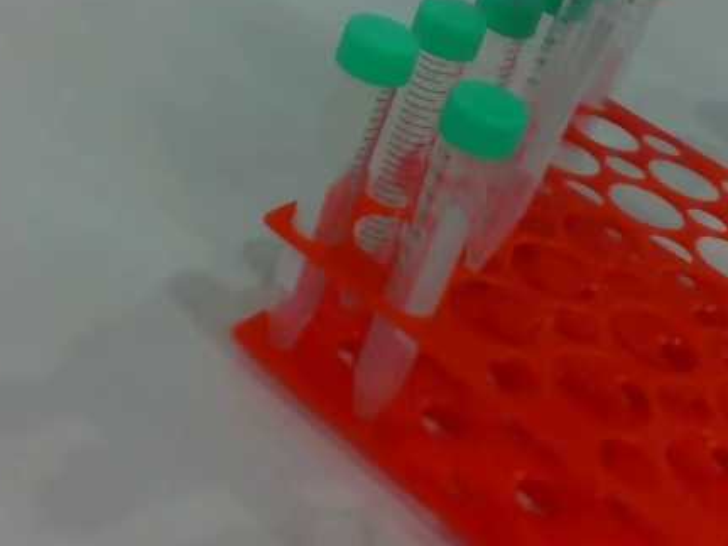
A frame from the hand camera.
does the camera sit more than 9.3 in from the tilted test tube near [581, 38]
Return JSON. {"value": true}
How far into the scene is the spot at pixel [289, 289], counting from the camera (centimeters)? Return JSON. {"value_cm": 31}
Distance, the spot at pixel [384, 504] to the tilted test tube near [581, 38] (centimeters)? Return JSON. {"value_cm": 15}
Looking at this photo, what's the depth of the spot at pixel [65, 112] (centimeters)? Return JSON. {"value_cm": 40}
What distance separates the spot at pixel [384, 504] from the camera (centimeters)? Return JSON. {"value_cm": 30}
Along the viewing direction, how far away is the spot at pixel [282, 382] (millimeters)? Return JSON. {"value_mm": 311}
